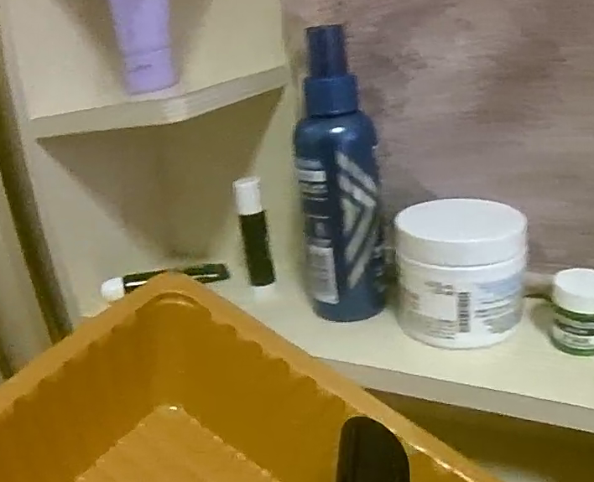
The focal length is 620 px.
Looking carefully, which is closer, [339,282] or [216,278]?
[339,282]

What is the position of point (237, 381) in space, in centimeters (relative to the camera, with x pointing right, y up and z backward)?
(-2.8, -6.5, -28.5)

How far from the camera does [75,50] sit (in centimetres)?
36.3

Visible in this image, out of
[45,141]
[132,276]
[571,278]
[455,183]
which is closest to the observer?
[571,278]

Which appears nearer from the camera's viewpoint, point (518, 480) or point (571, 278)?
point (571, 278)

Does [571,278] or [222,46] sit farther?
[222,46]

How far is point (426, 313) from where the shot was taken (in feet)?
0.94

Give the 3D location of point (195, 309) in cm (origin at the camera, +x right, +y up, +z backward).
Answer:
(-4.7, -3.0, -28.4)

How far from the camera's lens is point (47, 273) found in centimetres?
55.9

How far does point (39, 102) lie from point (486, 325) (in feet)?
0.91

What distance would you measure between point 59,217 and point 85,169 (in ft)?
0.11

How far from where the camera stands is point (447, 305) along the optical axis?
0.911ft

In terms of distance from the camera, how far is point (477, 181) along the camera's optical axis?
30.6 centimetres

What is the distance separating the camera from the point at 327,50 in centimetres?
28.6

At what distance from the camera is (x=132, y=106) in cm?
29.9

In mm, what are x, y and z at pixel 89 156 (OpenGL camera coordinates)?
(-131, 58, -383)

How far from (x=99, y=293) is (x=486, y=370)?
0.25m

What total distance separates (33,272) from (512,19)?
462mm

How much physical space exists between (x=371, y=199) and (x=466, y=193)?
1.97 inches

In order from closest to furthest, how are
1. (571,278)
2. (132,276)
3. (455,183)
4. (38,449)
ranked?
(38,449)
(571,278)
(455,183)
(132,276)

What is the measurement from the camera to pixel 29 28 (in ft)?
1.09

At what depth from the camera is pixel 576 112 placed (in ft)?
0.89

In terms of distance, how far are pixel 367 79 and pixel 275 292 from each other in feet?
0.44
